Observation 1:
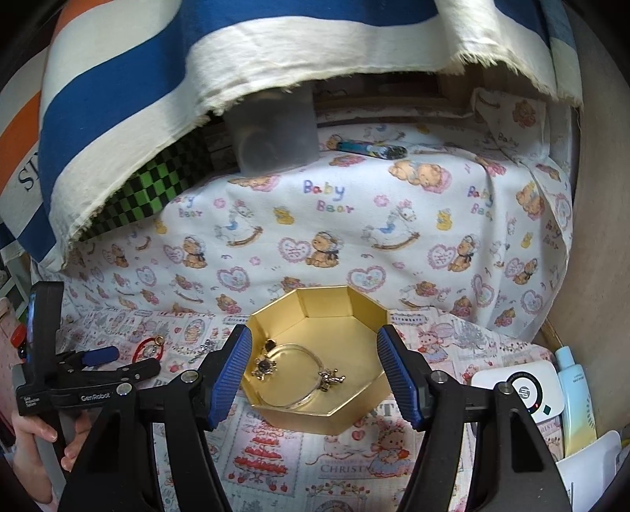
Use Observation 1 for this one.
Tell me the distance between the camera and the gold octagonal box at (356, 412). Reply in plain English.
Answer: The depth is 5.2 inches.
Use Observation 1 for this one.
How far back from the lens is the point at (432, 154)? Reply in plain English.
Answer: Roughly 6.3 inches from the viewpoint.
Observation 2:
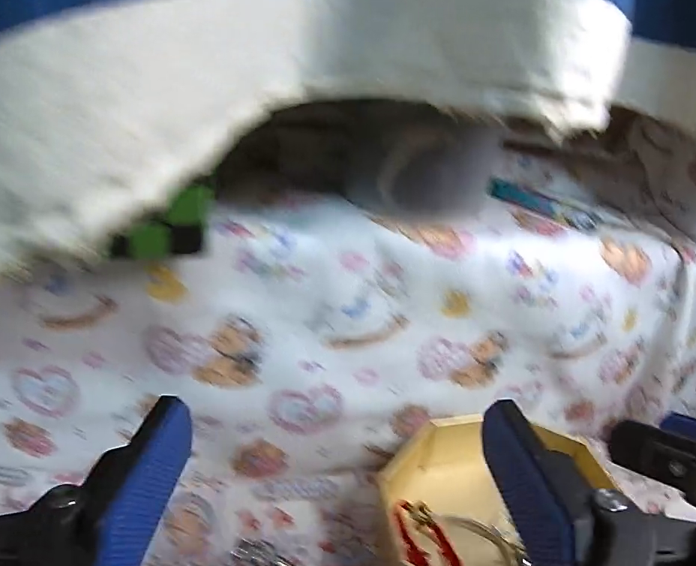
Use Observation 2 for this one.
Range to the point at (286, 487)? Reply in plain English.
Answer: 9.0 inches, roughly.
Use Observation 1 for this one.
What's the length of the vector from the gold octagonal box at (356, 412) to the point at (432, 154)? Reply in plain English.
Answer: roughly 7.7 inches
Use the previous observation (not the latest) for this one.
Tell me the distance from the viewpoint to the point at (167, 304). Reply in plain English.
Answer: Close to 11.0 inches.
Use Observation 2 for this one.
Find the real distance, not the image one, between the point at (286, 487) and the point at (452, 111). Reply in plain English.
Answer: Around 7.9 inches, point to point.
